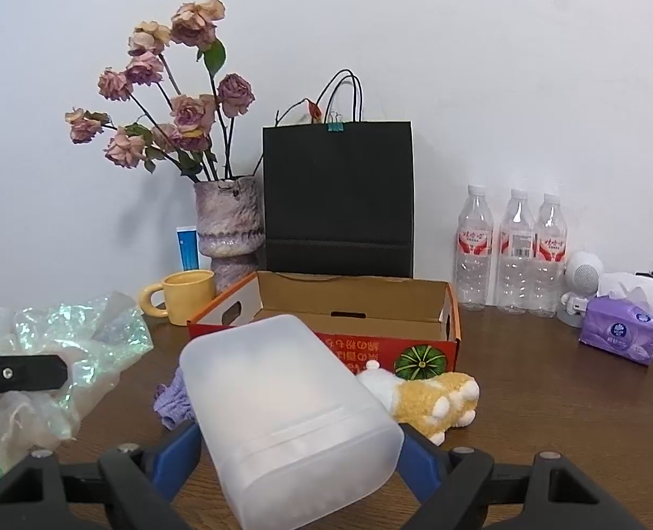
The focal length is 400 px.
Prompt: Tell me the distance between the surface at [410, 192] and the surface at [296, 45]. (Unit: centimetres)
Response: 39.4 centimetres

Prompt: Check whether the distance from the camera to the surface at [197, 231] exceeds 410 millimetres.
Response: yes

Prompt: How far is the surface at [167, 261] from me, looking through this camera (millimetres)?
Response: 936 millimetres

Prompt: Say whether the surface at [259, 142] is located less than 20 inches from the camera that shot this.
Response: no

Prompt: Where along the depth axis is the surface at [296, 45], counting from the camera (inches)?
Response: 28.3 inches

